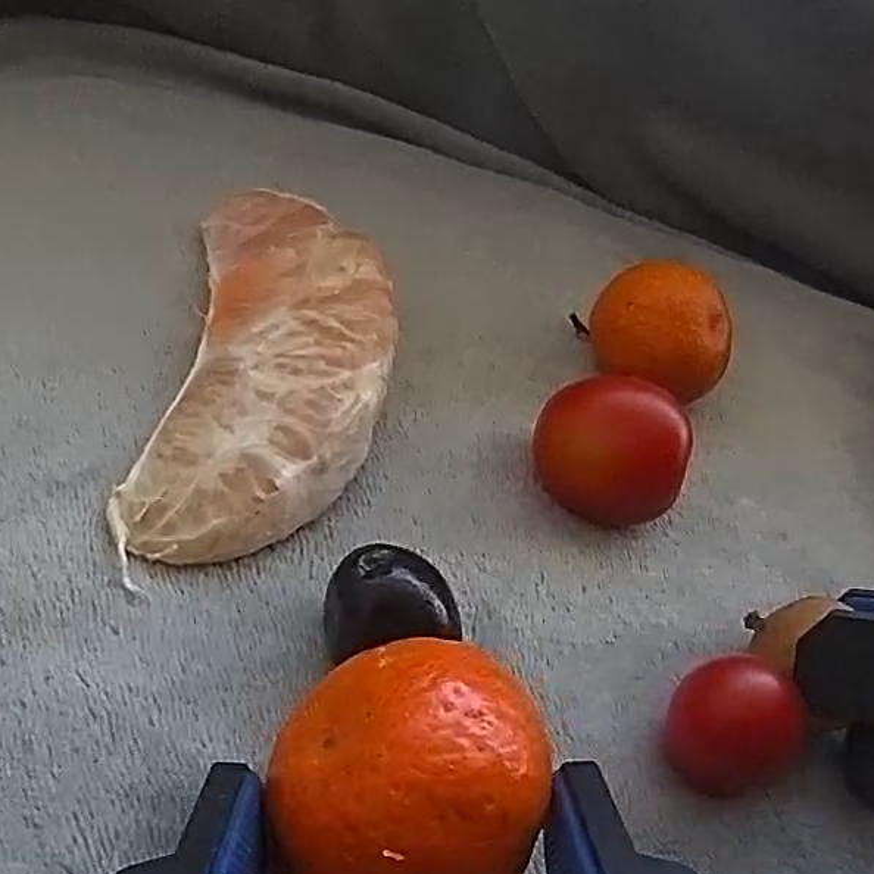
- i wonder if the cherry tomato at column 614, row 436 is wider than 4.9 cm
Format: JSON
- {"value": false}
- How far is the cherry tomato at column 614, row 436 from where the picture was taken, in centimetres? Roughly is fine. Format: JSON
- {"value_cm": 17}
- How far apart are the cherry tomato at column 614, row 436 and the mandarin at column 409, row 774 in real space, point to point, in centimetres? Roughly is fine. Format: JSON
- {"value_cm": 10}
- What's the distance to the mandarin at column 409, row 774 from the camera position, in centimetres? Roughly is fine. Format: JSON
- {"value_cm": 10}
